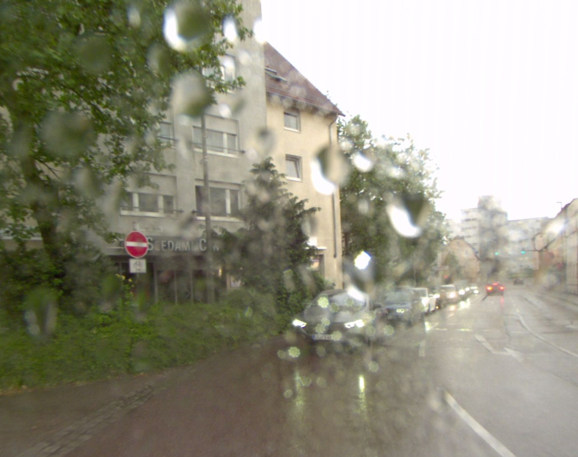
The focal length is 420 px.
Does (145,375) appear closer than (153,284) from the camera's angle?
Yes

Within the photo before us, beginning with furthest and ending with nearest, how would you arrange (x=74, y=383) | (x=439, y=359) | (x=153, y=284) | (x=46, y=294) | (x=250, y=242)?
1. (x=153, y=284)
2. (x=250, y=242)
3. (x=439, y=359)
4. (x=46, y=294)
5. (x=74, y=383)

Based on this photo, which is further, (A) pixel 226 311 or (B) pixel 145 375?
(A) pixel 226 311

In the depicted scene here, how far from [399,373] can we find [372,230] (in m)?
24.0

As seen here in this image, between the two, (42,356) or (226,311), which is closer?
(42,356)

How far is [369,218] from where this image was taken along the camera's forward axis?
29.7 m

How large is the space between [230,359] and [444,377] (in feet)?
15.2

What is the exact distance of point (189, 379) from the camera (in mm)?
7727

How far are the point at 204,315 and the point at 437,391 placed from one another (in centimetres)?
576

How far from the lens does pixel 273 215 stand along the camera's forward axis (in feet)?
43.6

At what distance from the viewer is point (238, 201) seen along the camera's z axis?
1801cm

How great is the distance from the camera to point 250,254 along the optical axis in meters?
14.4

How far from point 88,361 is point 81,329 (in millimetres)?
943

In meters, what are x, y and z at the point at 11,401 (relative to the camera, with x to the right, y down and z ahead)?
(-4.62, 2.83, 6.29)

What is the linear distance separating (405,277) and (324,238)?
2278 centimetres

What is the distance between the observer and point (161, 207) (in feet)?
51.3

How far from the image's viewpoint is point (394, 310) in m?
15.9

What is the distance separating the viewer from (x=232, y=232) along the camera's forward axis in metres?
17.4

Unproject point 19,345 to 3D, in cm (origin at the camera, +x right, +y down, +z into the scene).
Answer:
(-512, 218, 737)

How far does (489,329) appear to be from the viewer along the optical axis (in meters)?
15.4

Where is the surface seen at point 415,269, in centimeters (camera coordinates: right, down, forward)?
(1279, 438, 4471)

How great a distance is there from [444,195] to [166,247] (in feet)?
101

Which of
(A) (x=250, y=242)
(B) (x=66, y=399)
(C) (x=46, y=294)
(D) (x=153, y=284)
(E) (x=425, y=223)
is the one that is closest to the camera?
(B) (x=66, y=399)
